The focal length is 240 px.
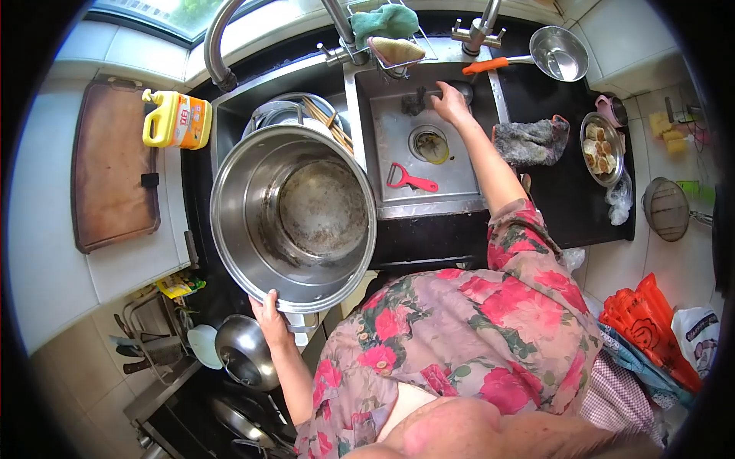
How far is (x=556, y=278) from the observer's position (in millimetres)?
181

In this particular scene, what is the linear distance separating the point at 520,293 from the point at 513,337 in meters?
0.049

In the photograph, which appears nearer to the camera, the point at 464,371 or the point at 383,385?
the point at 464,371

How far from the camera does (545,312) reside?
6.25 inches

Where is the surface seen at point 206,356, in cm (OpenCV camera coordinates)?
(-62.0, 44.5, 64.9)

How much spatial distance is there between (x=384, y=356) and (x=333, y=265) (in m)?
0.279

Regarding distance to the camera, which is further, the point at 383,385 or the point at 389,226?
the point at 389,226

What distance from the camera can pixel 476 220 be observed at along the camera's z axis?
1.543ft

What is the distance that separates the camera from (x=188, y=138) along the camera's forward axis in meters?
0.434

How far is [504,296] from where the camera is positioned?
0.208 meters

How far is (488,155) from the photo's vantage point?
0.349 metres

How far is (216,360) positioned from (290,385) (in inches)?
21.43

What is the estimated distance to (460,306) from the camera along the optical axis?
0.228 m

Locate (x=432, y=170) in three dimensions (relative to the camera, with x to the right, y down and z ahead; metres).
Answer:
(0.173, -0.191, 0.628)

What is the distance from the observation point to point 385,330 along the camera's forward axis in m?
0.298

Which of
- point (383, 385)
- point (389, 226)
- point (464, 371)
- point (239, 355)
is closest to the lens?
point (464, 371)

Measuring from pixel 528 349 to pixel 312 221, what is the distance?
0.470m

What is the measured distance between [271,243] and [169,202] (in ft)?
1.171

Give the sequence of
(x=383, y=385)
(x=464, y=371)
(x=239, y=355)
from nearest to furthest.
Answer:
(x=464, y=371) < (x=383, y=385) < (x=239, y=355)

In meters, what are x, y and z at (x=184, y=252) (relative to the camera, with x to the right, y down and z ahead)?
(-0.544, 0.040, 0.527)

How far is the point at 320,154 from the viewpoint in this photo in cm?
46.5

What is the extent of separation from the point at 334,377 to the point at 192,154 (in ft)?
2.295
